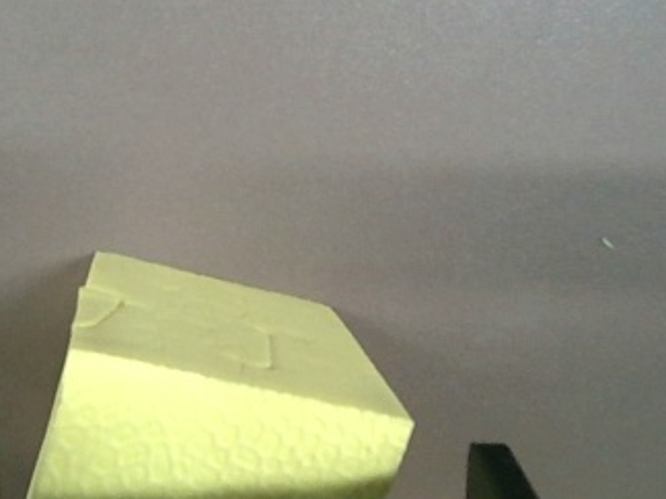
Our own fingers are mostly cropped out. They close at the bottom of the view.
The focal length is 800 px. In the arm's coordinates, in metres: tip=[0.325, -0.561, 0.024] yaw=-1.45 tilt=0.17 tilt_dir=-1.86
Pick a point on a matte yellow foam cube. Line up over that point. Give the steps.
Matte yellow foam cube: pixel (225, 440)
Spot straight below the gripper: (233, 482)
Error right in the image ≈ -0.003 m
Error up in the image ≈ 0.025 m
Image right, in the arm's axes = (cos(yaw), sin(yaw)) = (cos(-1.45), sin(-1.45)) = (0.121, -0.993)
Image up, in the arm's axes = (-sin(yaw), cos(yaw)) = (0.993, 0.121)
Move = error right × image right + error up × image up = -0.003 × (0.121, -0.993) + 0.025 × (0.993, 0.121) = (0.024, 0.006) m
Goal = tip + move = (0.325, -0.561) + (0.024, 0.006) = (0.349, -0.555) m
Length of the move = √(0.024² + 0.006²) = 0.025 m
Lined up before the move (within 0.02 m)? 0.025 ≥ 0.02, so no
